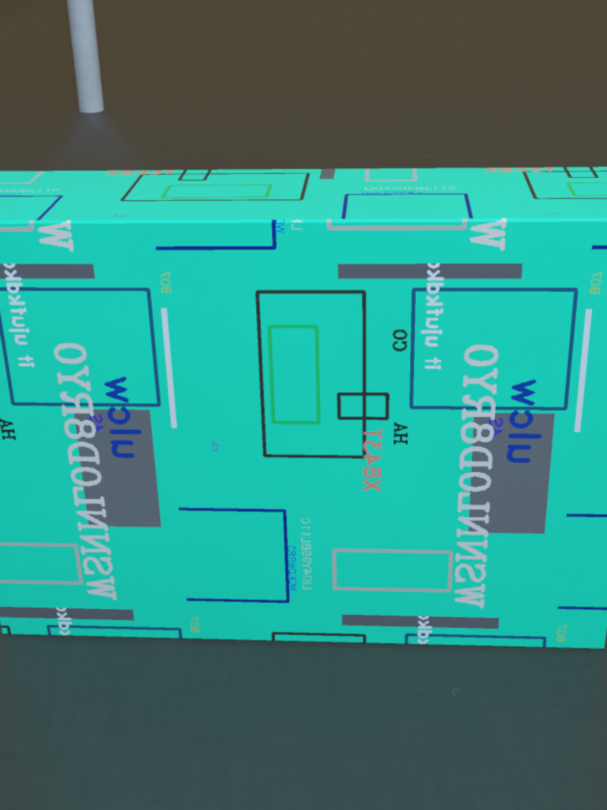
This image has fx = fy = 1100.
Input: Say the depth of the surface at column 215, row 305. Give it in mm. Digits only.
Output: 340
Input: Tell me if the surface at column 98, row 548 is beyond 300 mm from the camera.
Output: yes
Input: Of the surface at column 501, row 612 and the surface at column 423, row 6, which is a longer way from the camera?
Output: surface at column 423, row 6
